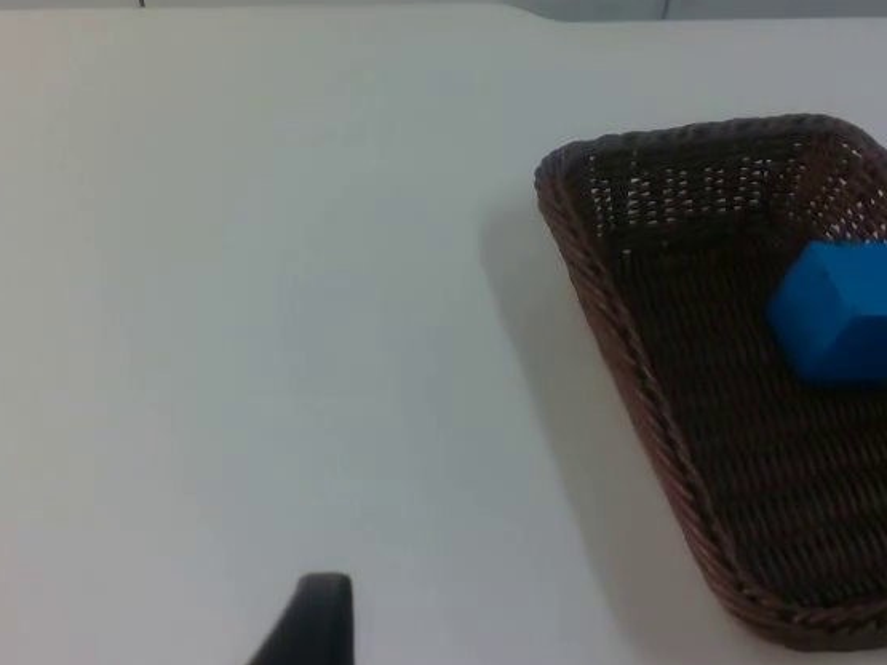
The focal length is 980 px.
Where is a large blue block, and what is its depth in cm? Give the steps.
Pixel: (833, 312)
Endpoints: (827, 242), (827, 386)
Size in pixels = 386 - 242 = 144 px
Real size ≈ 7.1 cm
Distance from the camera = focal length × real size / size in pixels = 980 × 7.1 / 144 = 48.3 cm
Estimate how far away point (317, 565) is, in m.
0.436
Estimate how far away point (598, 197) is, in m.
0.542
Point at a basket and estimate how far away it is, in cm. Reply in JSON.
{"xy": [632, 368], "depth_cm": 43.3}
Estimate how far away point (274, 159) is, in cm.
62.1
